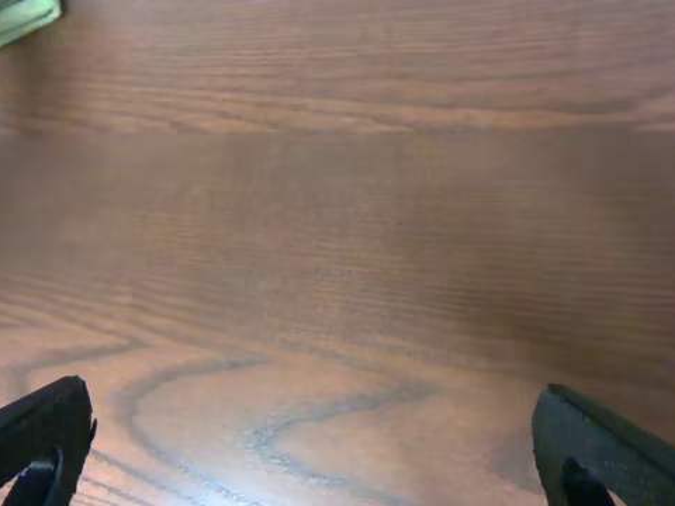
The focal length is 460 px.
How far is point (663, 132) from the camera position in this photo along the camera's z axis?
11.81 inches

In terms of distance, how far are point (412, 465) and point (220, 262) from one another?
0.595 feet

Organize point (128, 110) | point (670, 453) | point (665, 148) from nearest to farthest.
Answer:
point (670, 453)
point (665, 148)
point (128, 110)

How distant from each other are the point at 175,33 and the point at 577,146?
374 millimetres

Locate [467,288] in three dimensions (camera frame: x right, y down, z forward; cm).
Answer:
(7.8, 2.2, 28.2)

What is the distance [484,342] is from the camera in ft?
0.88

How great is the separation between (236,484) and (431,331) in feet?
0.47

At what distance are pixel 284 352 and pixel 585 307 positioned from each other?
17.7cm

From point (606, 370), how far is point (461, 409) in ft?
0.26

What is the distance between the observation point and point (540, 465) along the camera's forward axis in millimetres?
95

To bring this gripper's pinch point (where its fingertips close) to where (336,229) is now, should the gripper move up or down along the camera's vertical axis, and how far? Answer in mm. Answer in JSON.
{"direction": "up", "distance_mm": 50}

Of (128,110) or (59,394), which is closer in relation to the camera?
(59,394)

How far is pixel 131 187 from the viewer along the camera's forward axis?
0.37m

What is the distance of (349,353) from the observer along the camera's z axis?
0.28 m

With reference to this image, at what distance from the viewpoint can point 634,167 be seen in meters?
0.29

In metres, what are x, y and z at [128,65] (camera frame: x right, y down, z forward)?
(-0.206, -0.185, 0.433)

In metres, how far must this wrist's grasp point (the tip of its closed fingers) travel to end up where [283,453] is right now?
0.19

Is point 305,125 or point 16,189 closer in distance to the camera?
point 305,125

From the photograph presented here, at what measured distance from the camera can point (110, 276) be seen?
336 millimetres

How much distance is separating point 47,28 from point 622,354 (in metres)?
0.62

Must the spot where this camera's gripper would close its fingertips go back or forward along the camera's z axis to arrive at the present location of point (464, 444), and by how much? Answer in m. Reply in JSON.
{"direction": "forward", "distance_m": 0.152}

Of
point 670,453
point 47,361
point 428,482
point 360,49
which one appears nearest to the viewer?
point 670,453

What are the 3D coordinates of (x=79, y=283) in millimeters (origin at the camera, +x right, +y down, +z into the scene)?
(-200, 23, 339)

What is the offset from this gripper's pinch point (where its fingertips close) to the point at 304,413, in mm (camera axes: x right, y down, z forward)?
(-14, 61, 175)

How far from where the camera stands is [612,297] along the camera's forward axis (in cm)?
26.5

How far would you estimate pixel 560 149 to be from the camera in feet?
1.01
